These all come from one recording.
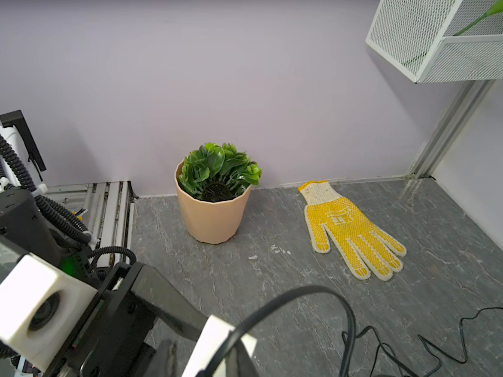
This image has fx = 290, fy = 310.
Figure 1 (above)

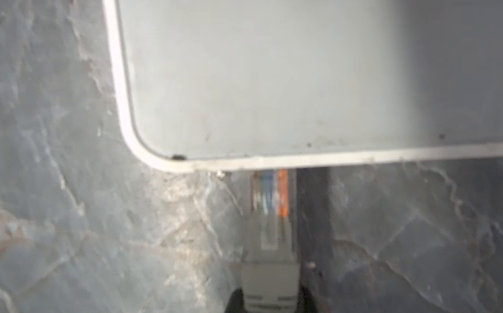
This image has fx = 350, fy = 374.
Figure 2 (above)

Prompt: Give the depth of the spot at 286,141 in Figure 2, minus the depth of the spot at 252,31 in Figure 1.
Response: -42.3 centimetres

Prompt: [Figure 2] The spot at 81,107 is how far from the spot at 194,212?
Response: 4.0 centimetres

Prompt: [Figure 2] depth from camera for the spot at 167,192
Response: 9.9 centimetres

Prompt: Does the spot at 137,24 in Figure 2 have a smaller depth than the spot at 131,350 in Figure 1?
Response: Yes

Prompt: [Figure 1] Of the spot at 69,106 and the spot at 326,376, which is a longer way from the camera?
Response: The spot at 69,106

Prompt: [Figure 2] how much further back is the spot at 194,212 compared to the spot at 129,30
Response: 2.8 centimetres

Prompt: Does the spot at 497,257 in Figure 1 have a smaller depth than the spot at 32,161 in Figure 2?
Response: No

